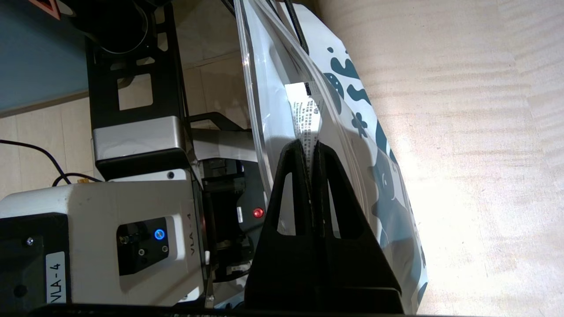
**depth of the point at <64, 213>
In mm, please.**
202 millimeters

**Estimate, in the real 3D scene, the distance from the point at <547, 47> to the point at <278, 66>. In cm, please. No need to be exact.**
23 centimeters

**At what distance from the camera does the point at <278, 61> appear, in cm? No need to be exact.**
12 centimeters

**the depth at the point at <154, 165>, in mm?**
452 millimeters

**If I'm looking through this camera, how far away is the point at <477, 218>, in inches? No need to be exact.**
8 inches

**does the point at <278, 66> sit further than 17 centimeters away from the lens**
no

